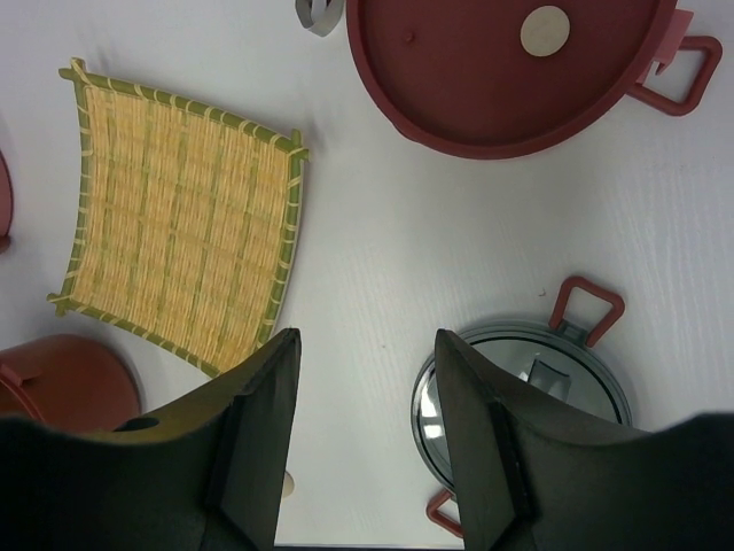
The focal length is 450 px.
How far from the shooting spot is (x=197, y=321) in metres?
0.380

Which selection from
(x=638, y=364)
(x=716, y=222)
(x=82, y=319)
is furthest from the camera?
(x=82, y=319)

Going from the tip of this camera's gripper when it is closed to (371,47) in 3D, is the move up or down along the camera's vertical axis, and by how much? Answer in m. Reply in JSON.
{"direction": "up", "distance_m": 0.138}

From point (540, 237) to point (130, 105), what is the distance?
1.057 feet

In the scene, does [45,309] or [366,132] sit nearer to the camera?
[366,132]

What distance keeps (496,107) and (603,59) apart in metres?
0.049

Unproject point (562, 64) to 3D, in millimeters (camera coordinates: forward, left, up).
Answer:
(202, -87, 98)

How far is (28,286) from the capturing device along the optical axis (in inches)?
17.87

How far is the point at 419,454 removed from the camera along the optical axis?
13.57 inches

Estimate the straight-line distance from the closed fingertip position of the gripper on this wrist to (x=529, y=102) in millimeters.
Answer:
142

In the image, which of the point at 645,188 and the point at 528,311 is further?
the point at 528,311

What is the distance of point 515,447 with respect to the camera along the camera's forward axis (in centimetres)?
7.0

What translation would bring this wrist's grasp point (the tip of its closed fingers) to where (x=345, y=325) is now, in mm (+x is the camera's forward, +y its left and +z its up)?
(192, 18, -15)

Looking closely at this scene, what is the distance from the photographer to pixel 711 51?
0.746 feet

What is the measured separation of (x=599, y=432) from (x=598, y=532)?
19 mm

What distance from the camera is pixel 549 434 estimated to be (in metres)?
0.064

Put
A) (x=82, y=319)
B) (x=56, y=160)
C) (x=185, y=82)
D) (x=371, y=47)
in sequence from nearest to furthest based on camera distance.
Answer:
(x=371, y=47), (x=185, y=82), (x=56, y=160), (x=82, y=319)

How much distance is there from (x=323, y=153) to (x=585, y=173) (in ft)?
0.561

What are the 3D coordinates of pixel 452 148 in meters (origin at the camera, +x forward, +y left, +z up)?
(0.221, -0.040, 0.065)

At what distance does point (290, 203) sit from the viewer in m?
0.317

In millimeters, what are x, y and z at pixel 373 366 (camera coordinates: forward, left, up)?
(341, -1, -65)

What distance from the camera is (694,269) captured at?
258 mm

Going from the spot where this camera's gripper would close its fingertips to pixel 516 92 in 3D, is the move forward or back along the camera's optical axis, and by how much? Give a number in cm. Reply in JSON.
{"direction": "forward", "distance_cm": 6.2}

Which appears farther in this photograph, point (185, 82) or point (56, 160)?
point (56, 160)

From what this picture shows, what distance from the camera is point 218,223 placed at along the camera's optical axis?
353 mm

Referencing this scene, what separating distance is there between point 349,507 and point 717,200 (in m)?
0.344

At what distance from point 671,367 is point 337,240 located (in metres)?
0.231
